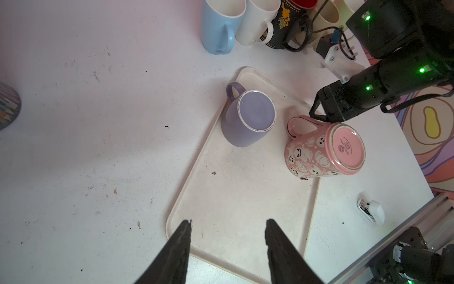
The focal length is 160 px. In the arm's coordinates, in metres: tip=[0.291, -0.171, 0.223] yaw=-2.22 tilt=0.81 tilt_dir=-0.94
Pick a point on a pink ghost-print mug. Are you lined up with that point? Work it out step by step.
Pink ghost-print mug: pixel (327, 152)
Going straight down, the gripper lands at: (193, 205)
Offset right in the picture ≈ 0.197 m
Offset up in the picture ≈ 0.077 m
Picture right, in the arm's axes = (cos(yaw), sin(yaw)) = (cos(-2.22), sin(-2.22)) = (-0.605, -0.797)
Picture up, in the arm's axes = (-sin(yaw), cos(yaw)) = (0.797, -0.605)
Move = offset right · picture right + offset up · picture up = 0.197 · (-0.605, -0.797) + 0.077 · (0.797, -0.605) = (-0.058, -0.204) m
Target = tip + move = (0.291, -0.171) + (-0.058, -0.204) = (0.233, -0.375) m
Length of the move = √((-0.058)² + (-0.204)²) = 0.212 m
Lined up (within 0.02 m)? 0.212 ≥ 0.02, so no
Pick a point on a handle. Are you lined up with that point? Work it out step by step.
Handle: pixel (232, 85)
Going straight down, the gripper lands at: (193, 205)
Offset right in the picture ≈ 0.055 m
Offset up in the picture ≈ 0.202 m
Picture right, in the arm's axes = (cos(yaw), sin(yaw)) = (cos(-2.22), sin(-2.22)) = (-0.605, -0.797)
Picture up, in the arm's axes = (-sin(yaw), cos(yaw)) = (0.797, -0.605)
Move = offset right · picture right + offset up · picture up = 0.055 · (-0.605, -0.797) + 0.202 · (0.797, -0.605) = (0.128, -0.166) m
Target = tip + move = (0.291, -0.171) + (0.128, -0.166) = (0.419, -0.337) m
Length of the move = √(0.128² + (-0.166)²) = 0.210 m
Lined up (within 0.02 m)? 0.210 ≥ 0.02, so no
